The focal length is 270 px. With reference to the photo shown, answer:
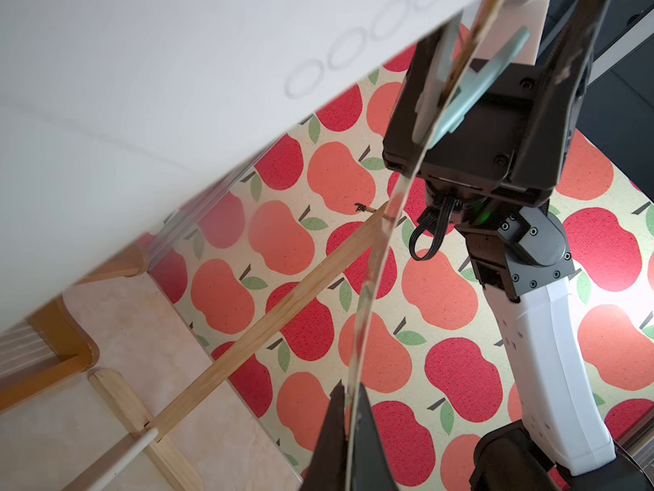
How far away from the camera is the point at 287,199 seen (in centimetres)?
69.1

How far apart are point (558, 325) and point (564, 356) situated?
26 mm

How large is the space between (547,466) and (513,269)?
0.732 ft

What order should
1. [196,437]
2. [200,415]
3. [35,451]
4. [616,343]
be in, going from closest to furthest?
[35,451]
[196,437]
[200,415]
[616,343]

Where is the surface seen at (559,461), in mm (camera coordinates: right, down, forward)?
(220, 190, 247)

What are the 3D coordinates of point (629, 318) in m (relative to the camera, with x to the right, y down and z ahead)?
(0.657, 0.148, 0.554)

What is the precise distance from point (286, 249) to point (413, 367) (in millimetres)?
395

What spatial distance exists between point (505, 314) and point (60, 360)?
1.782 ft

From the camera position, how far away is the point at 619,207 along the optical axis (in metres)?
0.57

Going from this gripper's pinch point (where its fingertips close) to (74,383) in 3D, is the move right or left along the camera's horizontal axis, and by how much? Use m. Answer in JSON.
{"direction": "left", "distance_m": 0.337}

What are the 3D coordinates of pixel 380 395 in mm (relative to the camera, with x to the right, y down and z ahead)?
(124, 323, 628)

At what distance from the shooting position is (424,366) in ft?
2.02

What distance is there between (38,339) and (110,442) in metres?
0.16

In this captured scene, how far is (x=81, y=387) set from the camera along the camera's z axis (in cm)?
38.9

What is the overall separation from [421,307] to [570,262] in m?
0.44

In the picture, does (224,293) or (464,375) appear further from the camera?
(224,293)

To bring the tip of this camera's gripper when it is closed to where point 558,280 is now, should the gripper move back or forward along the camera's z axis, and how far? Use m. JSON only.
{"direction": "forward", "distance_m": 0.123}

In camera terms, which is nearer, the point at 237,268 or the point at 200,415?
the point at 200,415

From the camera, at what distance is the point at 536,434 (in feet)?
0.87

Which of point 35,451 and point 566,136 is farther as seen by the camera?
point 35,451

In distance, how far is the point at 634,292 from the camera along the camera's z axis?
1.818 feet

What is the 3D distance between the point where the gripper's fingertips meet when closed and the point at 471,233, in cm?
20.4

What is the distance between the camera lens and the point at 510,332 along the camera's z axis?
0.794ft

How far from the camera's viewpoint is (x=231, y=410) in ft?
1.83

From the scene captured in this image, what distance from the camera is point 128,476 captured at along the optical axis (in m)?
0.36

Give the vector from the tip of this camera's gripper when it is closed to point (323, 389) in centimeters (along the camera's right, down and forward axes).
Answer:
(-1.3, 26.7, 55.3)

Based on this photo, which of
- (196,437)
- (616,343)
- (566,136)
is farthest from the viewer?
(616,343)
